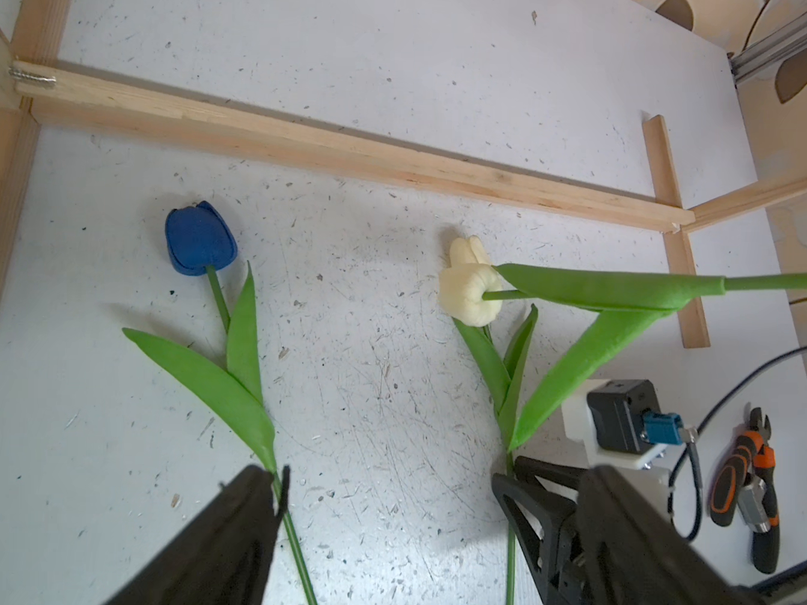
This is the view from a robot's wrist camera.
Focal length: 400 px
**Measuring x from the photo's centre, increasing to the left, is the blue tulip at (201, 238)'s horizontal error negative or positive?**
Positive

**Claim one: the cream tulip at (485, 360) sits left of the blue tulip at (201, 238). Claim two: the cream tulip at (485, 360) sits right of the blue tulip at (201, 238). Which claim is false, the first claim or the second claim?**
The first claim

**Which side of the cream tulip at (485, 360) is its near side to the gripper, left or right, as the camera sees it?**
Left

